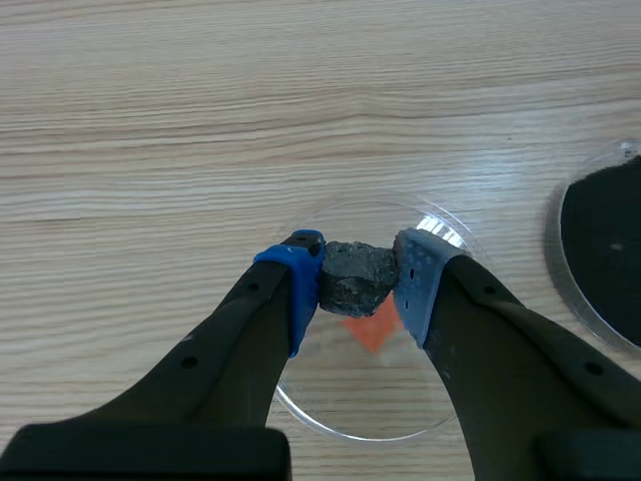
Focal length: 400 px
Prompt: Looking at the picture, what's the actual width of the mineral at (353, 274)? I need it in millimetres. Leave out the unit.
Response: 27

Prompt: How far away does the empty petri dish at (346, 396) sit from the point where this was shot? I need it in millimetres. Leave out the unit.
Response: 144

